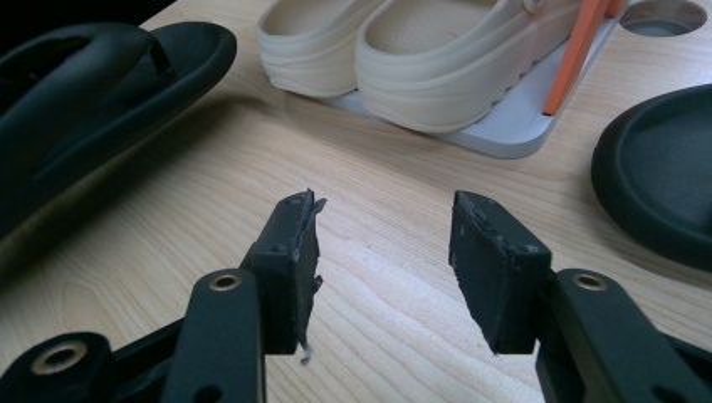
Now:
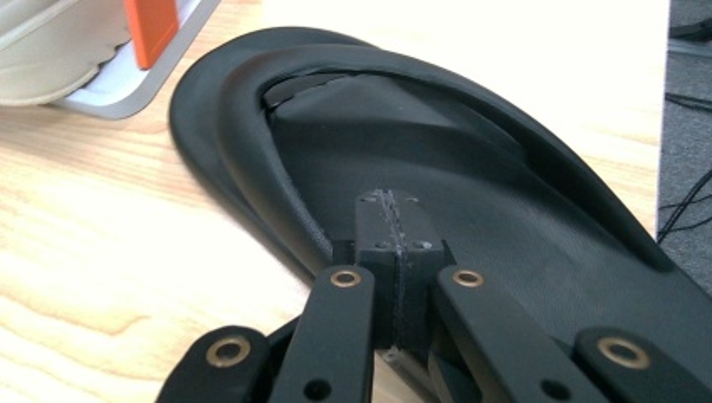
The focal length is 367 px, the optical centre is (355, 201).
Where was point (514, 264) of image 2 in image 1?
out of view
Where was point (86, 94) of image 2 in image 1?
[481, 130]
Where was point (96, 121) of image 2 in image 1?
[479, 157]
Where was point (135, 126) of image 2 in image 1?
[526, 169]
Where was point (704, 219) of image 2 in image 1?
out of view
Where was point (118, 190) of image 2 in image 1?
hidden
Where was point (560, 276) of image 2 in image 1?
out of view
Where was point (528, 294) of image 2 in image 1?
out of view
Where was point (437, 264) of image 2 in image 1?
on the gripper
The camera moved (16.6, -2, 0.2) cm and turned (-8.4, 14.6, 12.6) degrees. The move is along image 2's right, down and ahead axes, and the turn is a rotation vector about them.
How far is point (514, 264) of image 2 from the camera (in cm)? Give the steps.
Same point in image 1: out of view, so can't triangulate
Estimated depth ≈ 14.1 cm
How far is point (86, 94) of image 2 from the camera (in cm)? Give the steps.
Same point in image 1: (481, 130)
Lens distortion: small
Without the rotation = (481, 130) rotated by (8.4, -14.6, -12.6) degrees = (363, 61)
Disparity in x = 363 - 86 = 277 px
Pixels from centre = 363 - 355 = 8 px
Depth = (focal length · move right - pixels from centre · move ahead) / disparity = (367 · 16.6 - 8 · 0.2) / 277 = (6092.2 - 1.6) / 277 = 6090.6 / 277 = 22.0 cm
